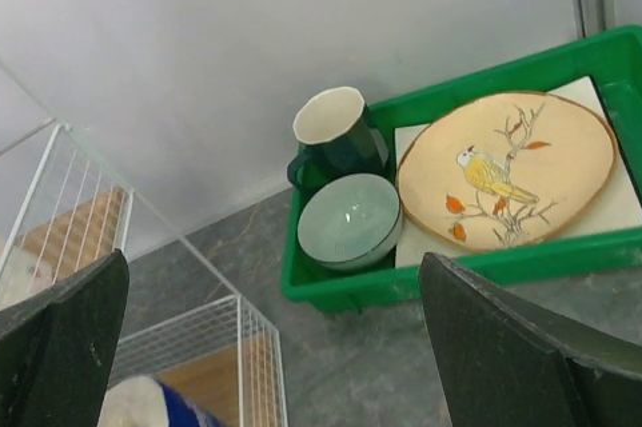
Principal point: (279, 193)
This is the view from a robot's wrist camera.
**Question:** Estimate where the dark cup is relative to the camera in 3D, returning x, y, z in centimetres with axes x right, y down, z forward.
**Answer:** (6.0, -6.5, 55.0)

